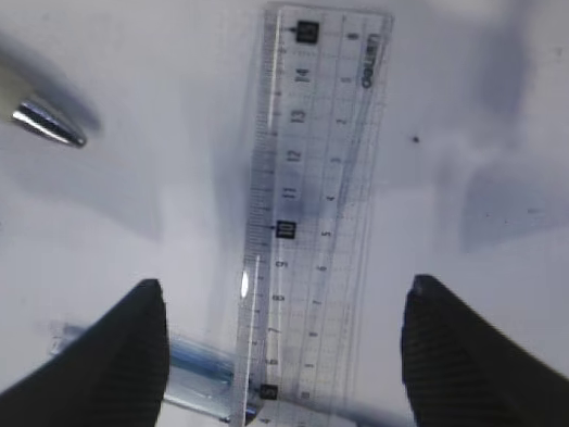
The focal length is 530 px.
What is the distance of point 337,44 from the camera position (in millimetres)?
122

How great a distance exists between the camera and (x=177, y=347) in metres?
0.164

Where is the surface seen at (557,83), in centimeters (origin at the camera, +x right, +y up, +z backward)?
(6.3, 3.0, -12.1)

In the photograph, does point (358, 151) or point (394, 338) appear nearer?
point (358, 151)

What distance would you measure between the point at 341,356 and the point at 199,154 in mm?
74

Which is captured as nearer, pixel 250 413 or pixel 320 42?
pixel 320 42

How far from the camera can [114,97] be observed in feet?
0.435

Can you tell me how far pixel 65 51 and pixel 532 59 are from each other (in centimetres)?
11.0

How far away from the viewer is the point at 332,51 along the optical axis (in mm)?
122

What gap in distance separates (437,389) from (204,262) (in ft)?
0.243

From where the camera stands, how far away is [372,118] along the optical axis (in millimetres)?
129

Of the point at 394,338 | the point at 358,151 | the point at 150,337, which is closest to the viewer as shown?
the point at 150,337

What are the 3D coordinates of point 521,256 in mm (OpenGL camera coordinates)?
(62, -11, -142)

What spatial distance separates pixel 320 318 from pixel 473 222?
0.166 feet

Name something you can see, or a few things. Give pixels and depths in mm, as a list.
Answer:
- ruler (312, 202): 140 mm
- pen (199, 380): 162 mm

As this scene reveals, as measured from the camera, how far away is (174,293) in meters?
0.157

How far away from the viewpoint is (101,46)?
0.127 meters

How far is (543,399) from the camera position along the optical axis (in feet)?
0.242
